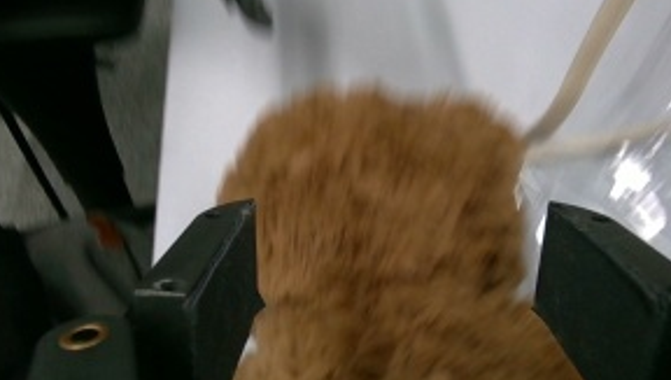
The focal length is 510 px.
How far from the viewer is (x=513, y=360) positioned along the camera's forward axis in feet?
0.538

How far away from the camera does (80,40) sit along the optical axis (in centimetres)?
36.5

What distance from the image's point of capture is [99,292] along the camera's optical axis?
14.89 inches

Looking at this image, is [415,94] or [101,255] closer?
[415,94]

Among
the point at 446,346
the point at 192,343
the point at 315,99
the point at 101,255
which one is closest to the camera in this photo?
the point at 192,343

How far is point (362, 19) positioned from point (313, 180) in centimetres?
25.0

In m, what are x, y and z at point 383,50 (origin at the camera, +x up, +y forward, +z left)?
(0.104, 0.376, -0.036)

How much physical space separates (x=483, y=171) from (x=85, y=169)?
0.450 meters

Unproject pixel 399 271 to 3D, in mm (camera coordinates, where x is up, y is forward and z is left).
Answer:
(-27, 168, -22)

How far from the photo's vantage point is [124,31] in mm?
369

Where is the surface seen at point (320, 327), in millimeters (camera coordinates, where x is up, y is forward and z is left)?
(-44, 162, 5)

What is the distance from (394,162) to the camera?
0.612ft

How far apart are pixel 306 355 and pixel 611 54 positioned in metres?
0.323

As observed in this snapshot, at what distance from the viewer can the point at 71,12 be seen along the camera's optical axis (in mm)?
366

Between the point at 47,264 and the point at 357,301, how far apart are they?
0.320 metres

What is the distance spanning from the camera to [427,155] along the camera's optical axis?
0.192 meters

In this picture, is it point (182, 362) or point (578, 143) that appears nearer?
point (182, 362)

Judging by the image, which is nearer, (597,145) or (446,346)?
(446,346)

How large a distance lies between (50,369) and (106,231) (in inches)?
15.62

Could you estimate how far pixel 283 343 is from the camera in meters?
0.163

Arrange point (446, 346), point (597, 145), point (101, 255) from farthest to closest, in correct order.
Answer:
point (101, 255) > point (597, 145) > point (446, 346)

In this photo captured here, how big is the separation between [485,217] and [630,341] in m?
0.119

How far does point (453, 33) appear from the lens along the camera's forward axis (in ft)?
1.241
